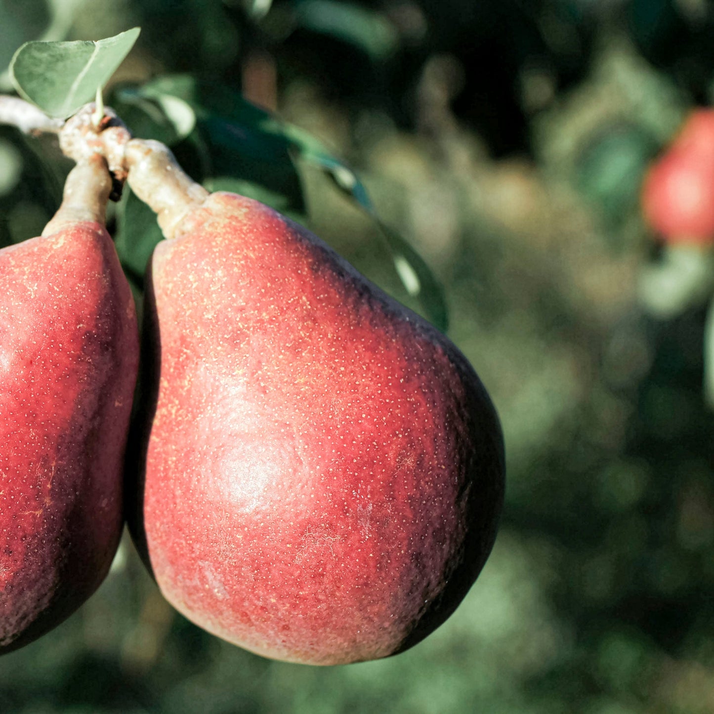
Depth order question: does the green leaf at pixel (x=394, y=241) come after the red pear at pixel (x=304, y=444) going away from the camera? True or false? true
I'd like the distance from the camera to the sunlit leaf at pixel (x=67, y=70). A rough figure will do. 23 centimetres
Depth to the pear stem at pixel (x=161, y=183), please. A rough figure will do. 24 centimetres
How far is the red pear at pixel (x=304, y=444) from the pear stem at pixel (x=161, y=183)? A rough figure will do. 6 centimetres
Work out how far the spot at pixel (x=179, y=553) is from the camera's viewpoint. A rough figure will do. 23 centimetres
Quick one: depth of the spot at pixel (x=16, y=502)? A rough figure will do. 22 centimetres
